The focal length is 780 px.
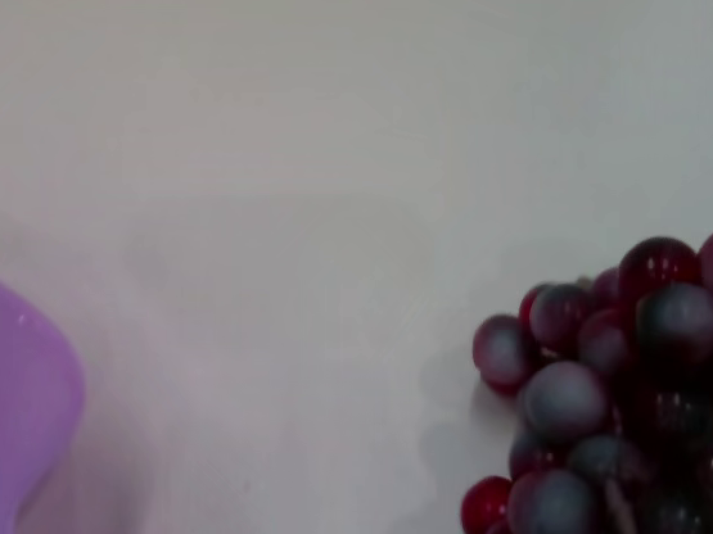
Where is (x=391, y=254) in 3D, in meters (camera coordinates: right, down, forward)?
(0.012, -0.004, 0.264)

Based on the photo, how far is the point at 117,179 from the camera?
294 mm

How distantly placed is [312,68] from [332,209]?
8.8 centimetres

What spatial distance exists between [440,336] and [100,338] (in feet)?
0.350

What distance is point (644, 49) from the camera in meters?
0.335

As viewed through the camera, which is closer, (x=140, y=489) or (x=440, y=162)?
(x=140, y=489)

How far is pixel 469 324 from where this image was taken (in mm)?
243

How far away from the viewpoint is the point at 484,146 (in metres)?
0.298

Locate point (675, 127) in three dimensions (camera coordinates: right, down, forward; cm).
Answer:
(12.3, -5.4, 30.1)

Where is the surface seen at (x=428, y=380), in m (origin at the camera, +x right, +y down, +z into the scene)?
(0.021, 0.034, 0.231)

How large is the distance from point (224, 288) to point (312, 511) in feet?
0.273

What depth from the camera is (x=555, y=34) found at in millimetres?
345

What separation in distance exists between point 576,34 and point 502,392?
19.5 centimetres

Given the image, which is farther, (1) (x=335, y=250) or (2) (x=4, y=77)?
(2) (x=4, y=77)

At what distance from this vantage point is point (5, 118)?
0.322 meters

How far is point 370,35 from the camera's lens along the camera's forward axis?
35.1cm

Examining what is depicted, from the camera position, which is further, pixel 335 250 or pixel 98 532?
pixel 335 250

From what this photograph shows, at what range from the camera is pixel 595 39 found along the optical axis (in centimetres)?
34.1

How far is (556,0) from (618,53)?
0.045 meters

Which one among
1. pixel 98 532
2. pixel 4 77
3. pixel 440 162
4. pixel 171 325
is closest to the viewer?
pixel 98 532

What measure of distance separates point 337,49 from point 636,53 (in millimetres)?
128

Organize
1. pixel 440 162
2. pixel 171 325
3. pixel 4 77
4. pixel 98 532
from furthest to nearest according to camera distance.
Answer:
pixel 4 77 > pixel 440 162 > pixel 171 325 > pixel 98 532

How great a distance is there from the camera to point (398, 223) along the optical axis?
0.273 m
